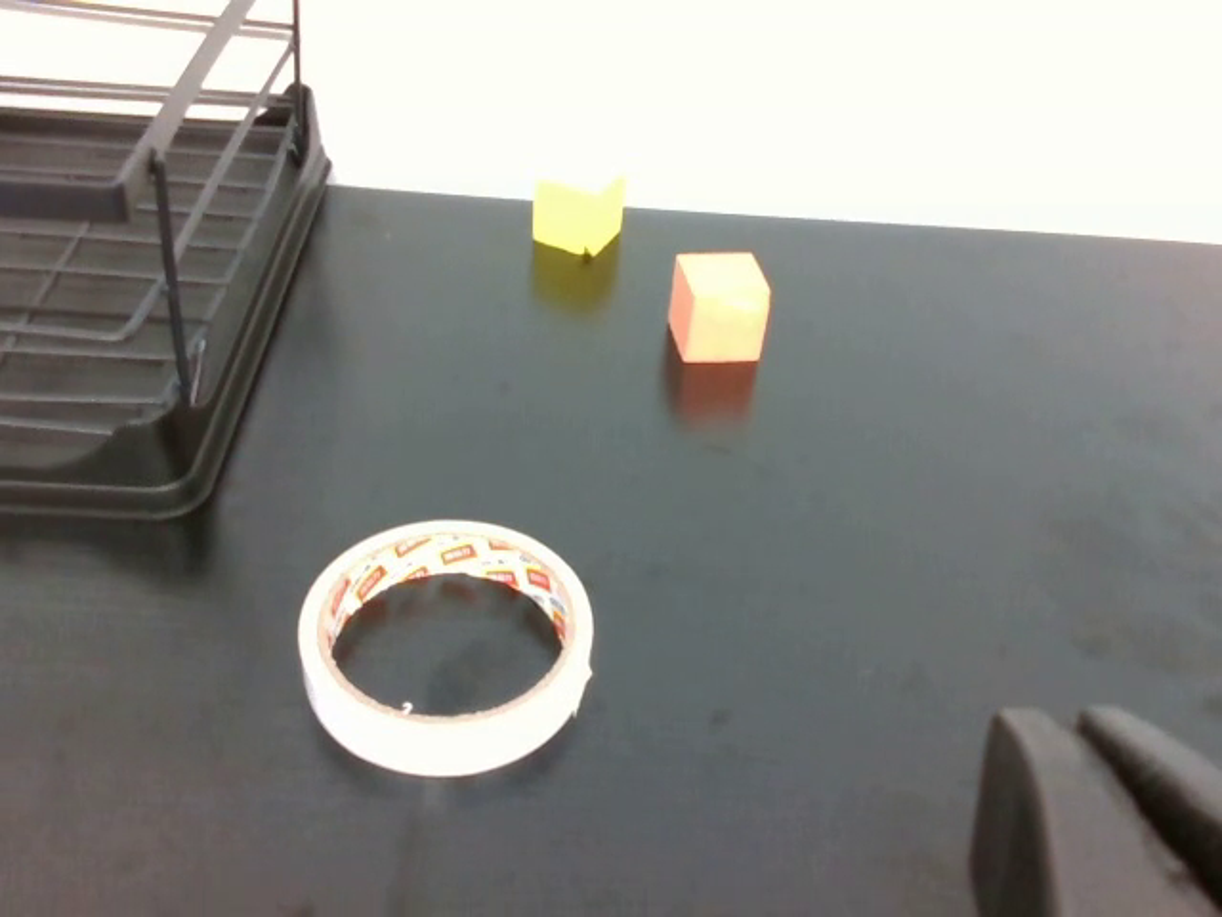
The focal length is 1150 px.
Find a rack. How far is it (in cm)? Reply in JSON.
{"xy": [107, 258], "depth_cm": 53.9}
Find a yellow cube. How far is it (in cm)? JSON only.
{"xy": [579, 218], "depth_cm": 60.1}
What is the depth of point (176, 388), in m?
0.43
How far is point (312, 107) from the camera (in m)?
0.63
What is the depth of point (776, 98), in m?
0.65
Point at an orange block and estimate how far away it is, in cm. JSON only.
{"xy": [718, 291], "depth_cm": 52.9}
